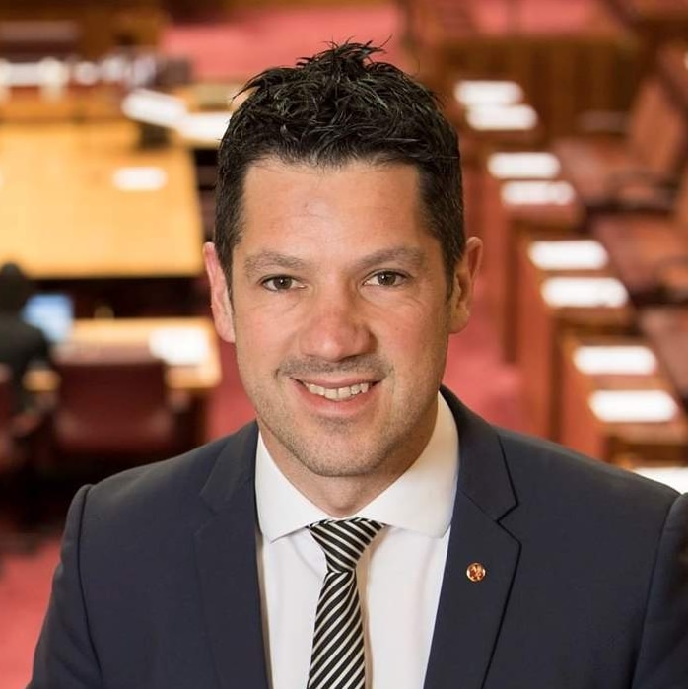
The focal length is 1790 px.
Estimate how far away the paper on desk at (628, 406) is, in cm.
571.9
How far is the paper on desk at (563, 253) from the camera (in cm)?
757.0
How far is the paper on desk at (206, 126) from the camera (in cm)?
1053.1
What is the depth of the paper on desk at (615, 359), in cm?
619.1
